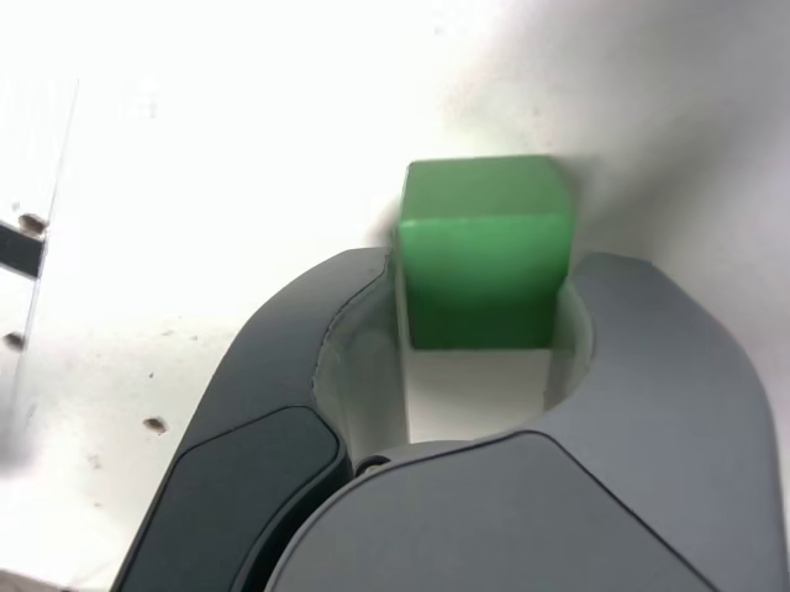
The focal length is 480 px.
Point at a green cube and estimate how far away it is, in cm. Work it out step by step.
Pixel: (486, 222)
Opposite edges: (399, 252), (569, 252)
Apparent size = 569 - 399 = 170 px
Real size ~ 3.7 cm
Depth = focal length * real size / apparent size = 480 * 3.7 / 170 = 10.4 cm
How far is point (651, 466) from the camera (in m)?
0.06
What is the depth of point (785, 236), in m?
0.15
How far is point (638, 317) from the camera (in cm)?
8.3
